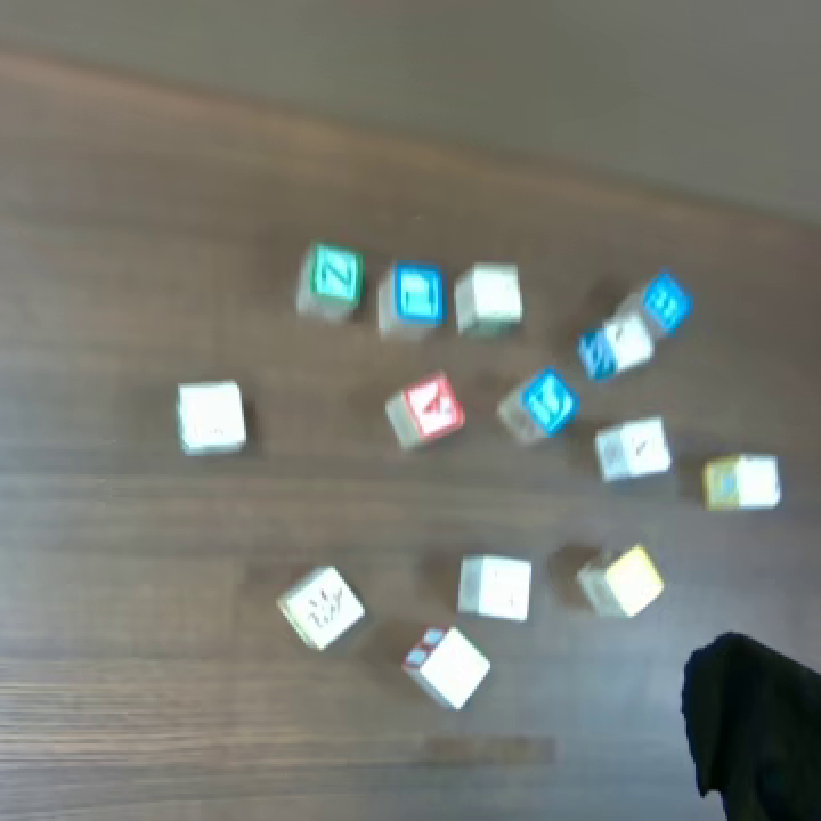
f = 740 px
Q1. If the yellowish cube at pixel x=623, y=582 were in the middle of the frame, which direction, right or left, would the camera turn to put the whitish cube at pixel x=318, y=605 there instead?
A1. left

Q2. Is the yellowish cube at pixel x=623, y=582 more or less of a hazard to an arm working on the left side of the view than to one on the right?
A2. less

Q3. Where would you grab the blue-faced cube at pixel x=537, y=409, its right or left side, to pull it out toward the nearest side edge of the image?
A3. right

